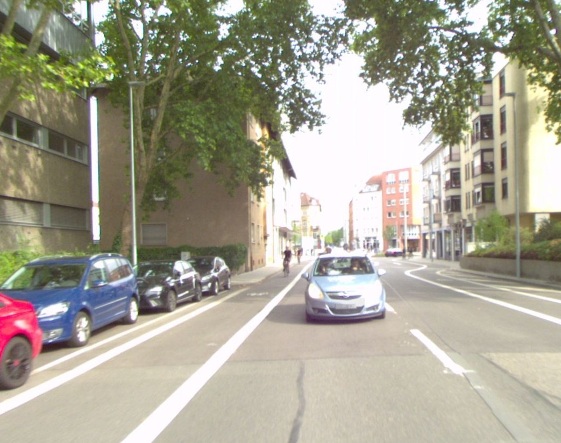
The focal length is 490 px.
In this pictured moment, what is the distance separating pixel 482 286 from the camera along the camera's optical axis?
19934mm

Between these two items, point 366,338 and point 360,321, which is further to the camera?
point 360,321

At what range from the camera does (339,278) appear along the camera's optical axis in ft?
38.1

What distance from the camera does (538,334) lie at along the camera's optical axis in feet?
29.2

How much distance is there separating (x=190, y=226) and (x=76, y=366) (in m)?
26.6

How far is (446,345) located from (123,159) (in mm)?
30834

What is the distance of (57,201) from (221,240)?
11.0 m

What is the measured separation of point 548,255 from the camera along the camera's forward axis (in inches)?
766

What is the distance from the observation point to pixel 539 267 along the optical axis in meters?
19.9

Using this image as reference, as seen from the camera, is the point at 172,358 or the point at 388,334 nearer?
the point at 172,358

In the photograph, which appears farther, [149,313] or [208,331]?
[149,313]

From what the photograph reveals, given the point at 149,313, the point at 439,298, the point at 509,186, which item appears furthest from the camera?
the point at 509,186

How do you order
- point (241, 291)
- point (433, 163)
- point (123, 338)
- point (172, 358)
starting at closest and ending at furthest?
point (172, 358), point (123, 338), point (241, 291), point (433, 163)

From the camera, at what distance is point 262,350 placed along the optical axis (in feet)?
26.9

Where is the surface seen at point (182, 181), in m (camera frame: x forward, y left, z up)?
(34.50, 6.45, 2.58)

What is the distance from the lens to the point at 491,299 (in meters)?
14.9

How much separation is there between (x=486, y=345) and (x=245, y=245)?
24.3 m

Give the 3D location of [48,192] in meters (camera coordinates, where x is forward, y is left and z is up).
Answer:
(25.51, 11.21, 1.32)

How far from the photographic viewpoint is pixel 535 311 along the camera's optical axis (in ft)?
39.2

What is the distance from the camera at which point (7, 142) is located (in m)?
22.6

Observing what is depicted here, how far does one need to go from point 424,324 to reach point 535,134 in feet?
89.8

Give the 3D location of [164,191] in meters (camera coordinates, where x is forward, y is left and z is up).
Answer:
(32.19, 7.12, 1.82)

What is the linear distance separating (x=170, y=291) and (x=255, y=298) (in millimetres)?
4269
